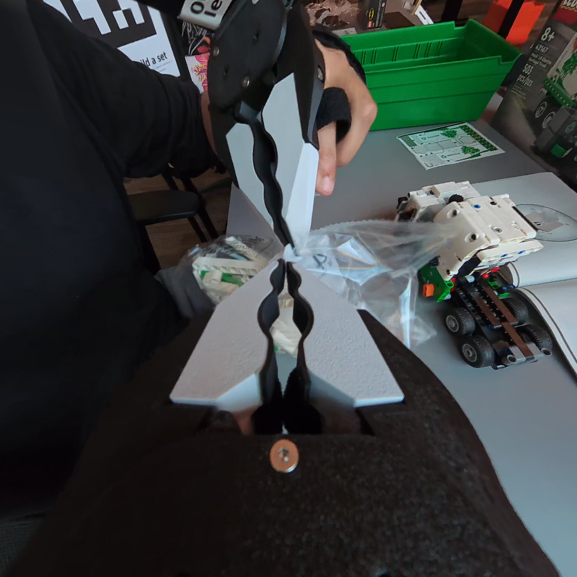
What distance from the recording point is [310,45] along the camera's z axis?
5.13 inches

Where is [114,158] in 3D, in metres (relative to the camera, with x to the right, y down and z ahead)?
(-0.223, -0.167, 0.311)

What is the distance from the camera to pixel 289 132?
14.3 cm

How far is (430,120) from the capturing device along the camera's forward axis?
1.581 feet

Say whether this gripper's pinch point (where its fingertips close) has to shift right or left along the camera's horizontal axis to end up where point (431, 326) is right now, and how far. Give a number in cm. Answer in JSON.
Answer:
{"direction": "right", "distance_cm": 16.2}

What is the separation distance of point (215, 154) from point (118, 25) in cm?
27.0

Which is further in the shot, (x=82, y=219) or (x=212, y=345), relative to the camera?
(x=82, y=219)

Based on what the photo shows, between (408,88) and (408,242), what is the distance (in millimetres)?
430

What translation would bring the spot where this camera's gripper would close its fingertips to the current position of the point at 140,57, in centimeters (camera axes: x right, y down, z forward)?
(-27.3, -41.2, 29.6)

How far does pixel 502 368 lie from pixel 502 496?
24.4cm

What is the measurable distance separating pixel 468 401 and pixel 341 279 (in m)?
0.19

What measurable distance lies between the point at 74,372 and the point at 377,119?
629 mm

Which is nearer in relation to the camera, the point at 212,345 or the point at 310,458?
the point at 310,458

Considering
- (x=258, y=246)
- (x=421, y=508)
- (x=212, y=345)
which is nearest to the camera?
(x=421, y=508)

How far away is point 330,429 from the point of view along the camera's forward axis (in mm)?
59

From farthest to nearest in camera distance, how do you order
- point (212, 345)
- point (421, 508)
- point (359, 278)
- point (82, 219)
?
point (82, 219) > point (359, 278) > point (212, 345) > point (421, 508)

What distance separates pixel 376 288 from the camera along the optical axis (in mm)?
160

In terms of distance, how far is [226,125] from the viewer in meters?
0.17

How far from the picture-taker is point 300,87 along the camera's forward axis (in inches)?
5.34

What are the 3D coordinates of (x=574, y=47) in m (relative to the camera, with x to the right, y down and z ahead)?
(0.391, -0.330, 0.331)

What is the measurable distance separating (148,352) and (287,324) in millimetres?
306

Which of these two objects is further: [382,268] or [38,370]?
[38,370]

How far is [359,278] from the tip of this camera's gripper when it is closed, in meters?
0.05

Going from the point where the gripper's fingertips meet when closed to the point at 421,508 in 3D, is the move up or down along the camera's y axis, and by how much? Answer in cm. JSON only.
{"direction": "down", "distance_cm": 5.4}

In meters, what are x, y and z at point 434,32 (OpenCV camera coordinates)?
(0.310, -0.544, 0.514)

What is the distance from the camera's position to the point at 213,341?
8.1 centimetres

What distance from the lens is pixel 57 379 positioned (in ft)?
0.81
